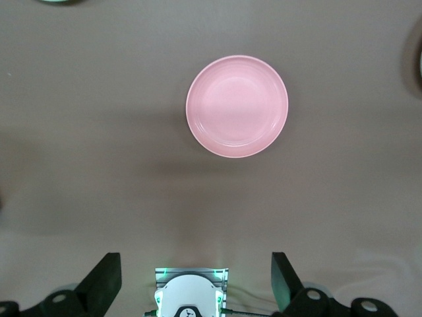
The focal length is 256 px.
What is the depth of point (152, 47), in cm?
46.5
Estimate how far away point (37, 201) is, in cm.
57.3
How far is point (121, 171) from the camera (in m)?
0.556
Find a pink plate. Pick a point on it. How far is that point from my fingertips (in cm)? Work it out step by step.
Where the fingertips would meet: pixel (196, 258), depth ≈ 16.4 cm
Pink plate: pixel (237, 106), depth ≈ 51.1 cm
Forward = object depth - fingertip depth = 51.1 - 16.4 = 34.7 cm
Right of the fingertips ≈ 6.0 cm
Down from the fingertips ≈ -17.1 cm
Distance = √(forward² + right² + down²) = √(34.7² + 6.0² + (-17.1)²) = 39.1 cm
